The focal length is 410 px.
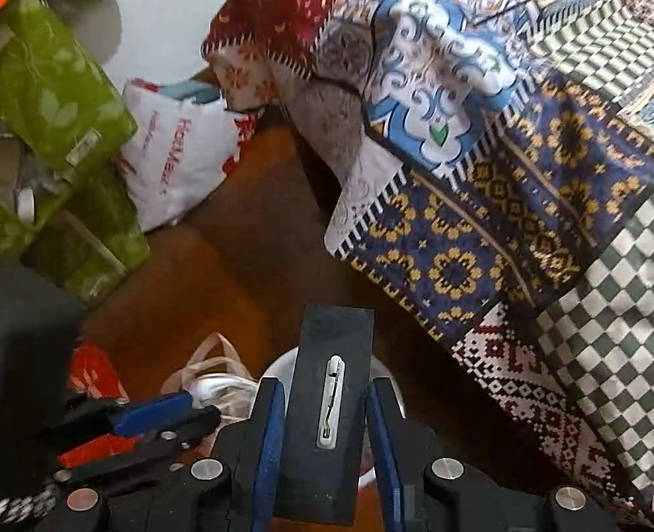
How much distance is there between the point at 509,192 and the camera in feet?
0.901

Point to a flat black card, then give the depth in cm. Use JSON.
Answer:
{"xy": [327, 422], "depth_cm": 11.6}

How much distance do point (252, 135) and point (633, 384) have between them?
893mm

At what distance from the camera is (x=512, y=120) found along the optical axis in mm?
248

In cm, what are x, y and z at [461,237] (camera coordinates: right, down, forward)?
(10.6, -2.3, 30.9)

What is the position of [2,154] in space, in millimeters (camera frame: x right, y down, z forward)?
(-455, -167, 427)

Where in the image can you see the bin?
[281,370]

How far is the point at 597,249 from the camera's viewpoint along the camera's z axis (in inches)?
9.04

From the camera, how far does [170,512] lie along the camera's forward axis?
0.060m

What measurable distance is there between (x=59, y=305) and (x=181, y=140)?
0.752m

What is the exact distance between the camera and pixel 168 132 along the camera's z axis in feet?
2.451

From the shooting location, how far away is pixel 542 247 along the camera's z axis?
273 mm

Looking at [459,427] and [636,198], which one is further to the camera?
[459,427]

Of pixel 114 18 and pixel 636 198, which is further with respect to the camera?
pixel 114 18

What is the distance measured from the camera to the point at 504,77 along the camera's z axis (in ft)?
0.810

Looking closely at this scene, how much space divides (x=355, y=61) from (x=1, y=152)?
491 mm

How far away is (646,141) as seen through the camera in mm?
219

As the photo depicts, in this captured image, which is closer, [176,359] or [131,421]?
[131,421]

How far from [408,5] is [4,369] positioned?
31.9 centimetres
